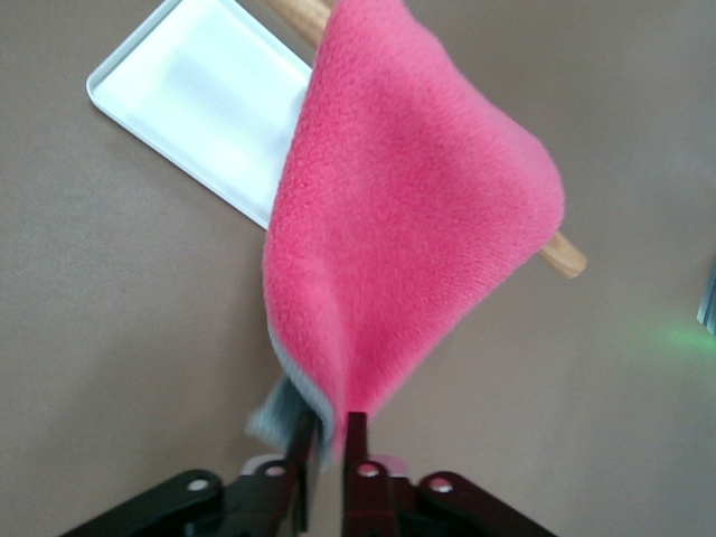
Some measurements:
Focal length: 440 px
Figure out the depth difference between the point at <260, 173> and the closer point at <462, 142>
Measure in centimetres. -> about 11.3 cm
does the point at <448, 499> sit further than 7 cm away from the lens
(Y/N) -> Y
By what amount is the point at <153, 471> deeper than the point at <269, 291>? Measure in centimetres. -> about 8.0 cm
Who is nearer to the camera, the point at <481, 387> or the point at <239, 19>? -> the point at <239, 19>
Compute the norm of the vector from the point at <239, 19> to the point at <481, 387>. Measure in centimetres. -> about 30.1 cm
